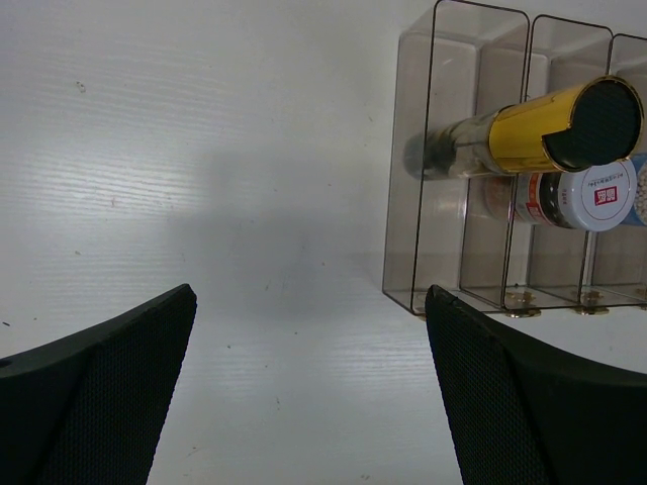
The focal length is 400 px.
(1) What is the depth value of the surface at (364,38)?
Solution: 32.0 centimeters.
(2) Say the depth of the surface at (67,239).
Solution: 28.2 centimeters.
(3) I want to know how far the surface at (386,325) is from the camera.
Solution: 36.1 centimeters.
(4) what depth is the surface at (568,376) at
Solution: 6.5 centimeters.
(5) how far between the surface at (439,275) and the surface at (619,150)
Solution: 19.9 centimeters.
(6) In this picture, how far from the camera is the surface at (160,413)?
Solution: 11.8 centimeters.
(7) Report the depth value at the surface at (619,150).
Solution: 18.6 centimeters.
